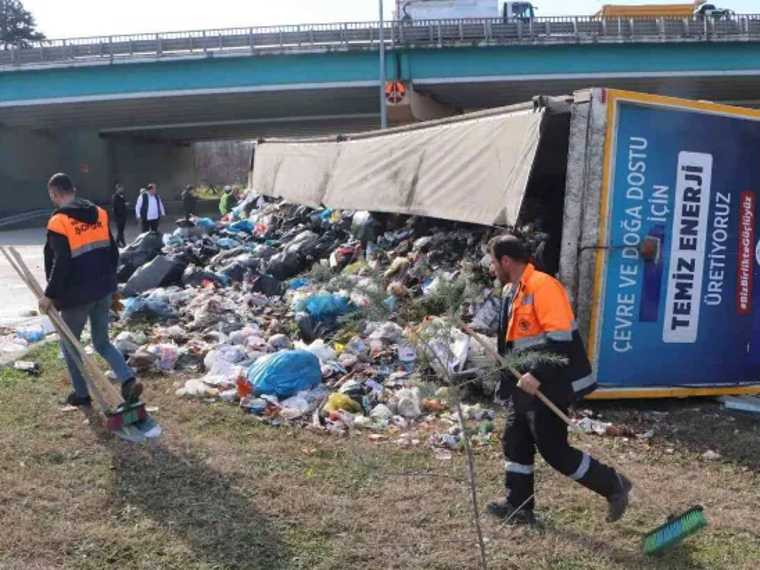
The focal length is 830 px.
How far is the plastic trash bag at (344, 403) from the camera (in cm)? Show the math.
Edge pixels: (323, 406), (361, 408)
True span ≈ 26.7 cm
Span in pixels = √((361 − 323)² + (408 − 406)²) = 38 px
Distance from the camera = focal length × true span / span in pixels = 830 × 26.7 / 38 = 583.2 cm
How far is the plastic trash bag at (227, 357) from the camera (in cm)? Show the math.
Edge pixels: (203, 360), (243, 350)
True span ≈ 33.4 cm
Span in pixels = √((243 − 203)² + (360 − 350)²) = 41 px
Distance from the camera = focal length × true span / span in pixels = 830 × 33.4 / 41 = 676.1 cm
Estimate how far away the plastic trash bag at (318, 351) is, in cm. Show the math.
Edge pixels: (299, 341), (332, 360)
True span ≈ 29.8 cm
Span in pixels = √((332 − 299)² + (360 − 341)²) = 38 px
Distance from the camera = focal length × true span / span in pixels = 830 × 29.8 / 38 = 650.9 cm
